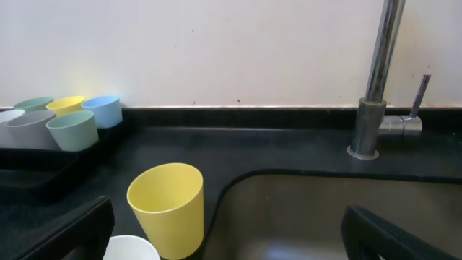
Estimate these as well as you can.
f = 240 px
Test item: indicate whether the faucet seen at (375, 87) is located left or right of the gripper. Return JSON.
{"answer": "right"}

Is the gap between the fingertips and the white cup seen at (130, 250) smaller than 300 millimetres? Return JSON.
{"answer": true}

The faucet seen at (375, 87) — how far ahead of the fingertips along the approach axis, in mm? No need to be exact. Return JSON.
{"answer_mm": 268}

